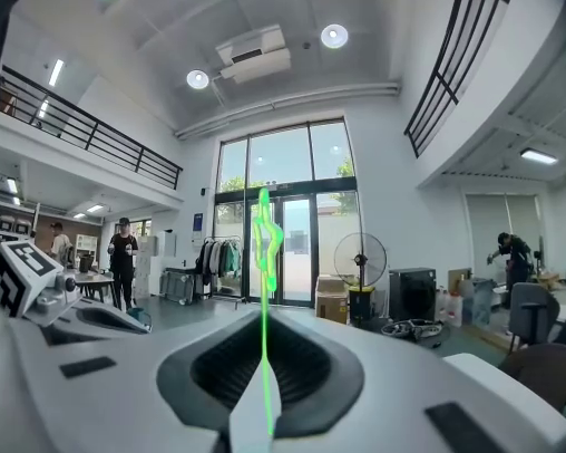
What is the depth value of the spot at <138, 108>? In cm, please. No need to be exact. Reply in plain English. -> 299 cm or so.
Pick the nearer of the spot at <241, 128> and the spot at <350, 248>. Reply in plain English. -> The spot at <350, 248> is nearer.
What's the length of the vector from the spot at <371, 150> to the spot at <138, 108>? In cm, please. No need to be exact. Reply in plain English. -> My estimate is 604 cm.
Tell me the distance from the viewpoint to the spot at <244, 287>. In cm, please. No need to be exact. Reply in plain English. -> It's roughly 383 cm from the lens.
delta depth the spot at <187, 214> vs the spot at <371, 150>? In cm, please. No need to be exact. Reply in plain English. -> By about 79 cm.
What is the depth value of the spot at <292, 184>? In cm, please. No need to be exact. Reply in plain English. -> Close to 394 cm.
